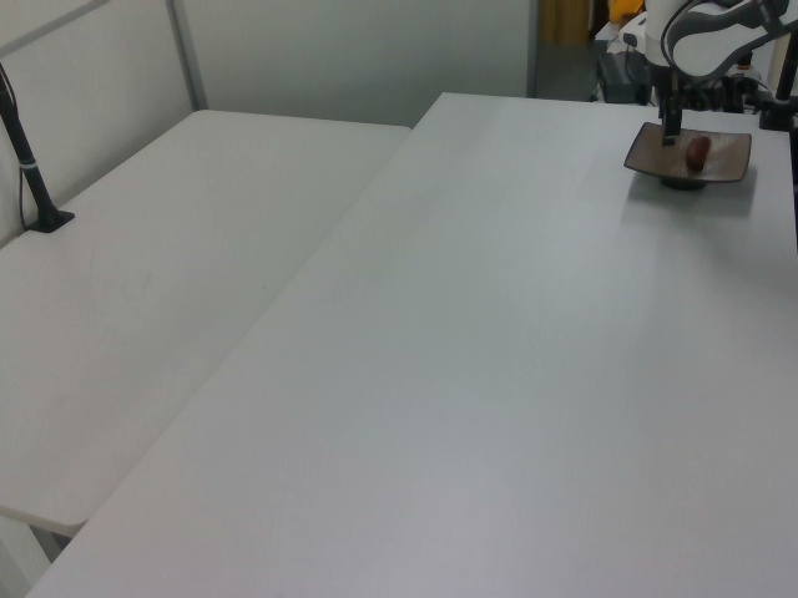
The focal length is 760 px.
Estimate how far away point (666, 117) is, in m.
1.284
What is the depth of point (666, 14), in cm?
115.4
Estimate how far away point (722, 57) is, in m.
1.061
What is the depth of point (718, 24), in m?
1.036
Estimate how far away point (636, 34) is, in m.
1.243
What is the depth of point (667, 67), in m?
1.247
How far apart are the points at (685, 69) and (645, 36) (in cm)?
15.5
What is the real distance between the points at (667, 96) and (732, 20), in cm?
26.7
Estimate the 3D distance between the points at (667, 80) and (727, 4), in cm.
20.0
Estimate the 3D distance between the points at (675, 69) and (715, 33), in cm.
20.9
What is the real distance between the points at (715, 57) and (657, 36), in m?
0.156
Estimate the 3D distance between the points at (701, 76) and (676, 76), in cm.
15.7
